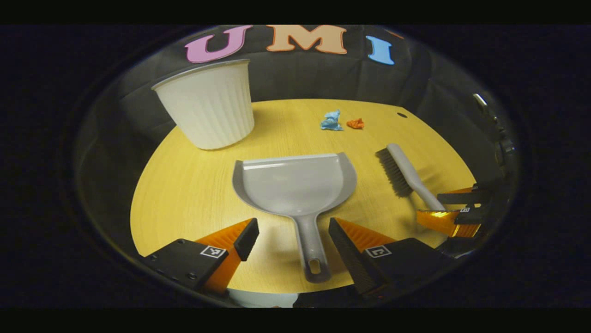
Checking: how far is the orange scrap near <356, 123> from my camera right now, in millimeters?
405 mm.
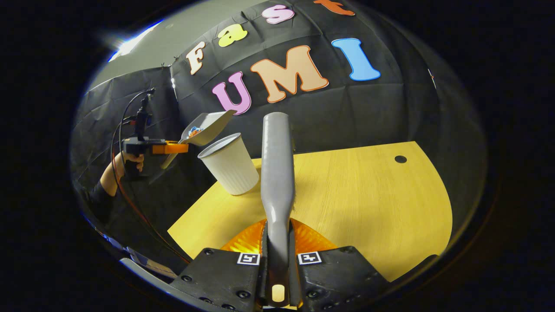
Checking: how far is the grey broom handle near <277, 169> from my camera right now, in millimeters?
127 mm.
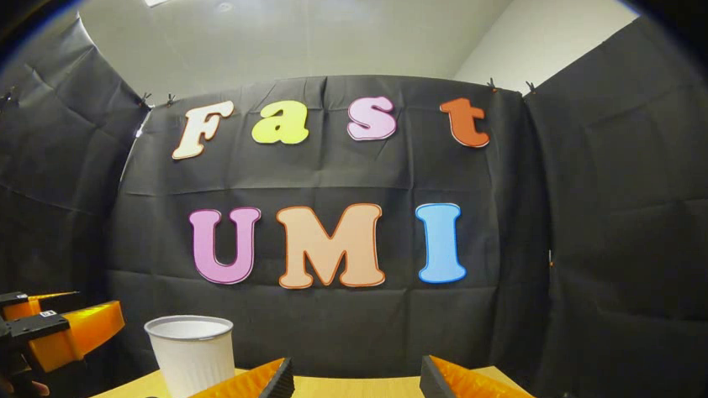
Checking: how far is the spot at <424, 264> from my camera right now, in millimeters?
713 mm.
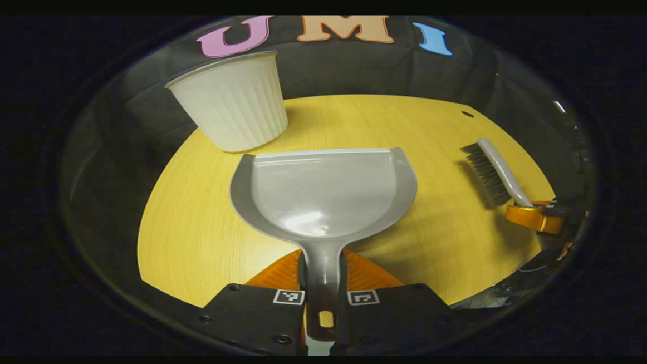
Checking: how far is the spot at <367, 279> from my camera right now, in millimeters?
88 mm.
